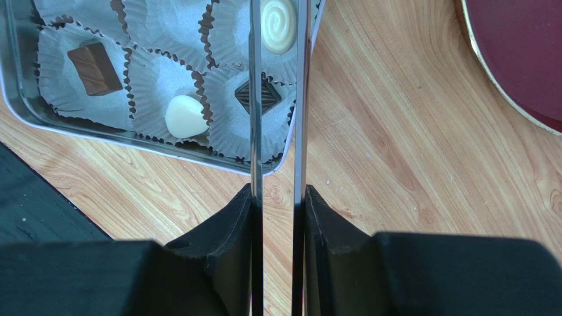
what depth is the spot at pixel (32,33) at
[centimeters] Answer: Roughly 18.7 cm.
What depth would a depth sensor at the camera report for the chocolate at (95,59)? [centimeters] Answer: Roughly 20.0 cm.
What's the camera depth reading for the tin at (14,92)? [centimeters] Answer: Roughly 18.1 cm.
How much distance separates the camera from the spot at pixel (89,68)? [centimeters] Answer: Roughly 20.1 cm.
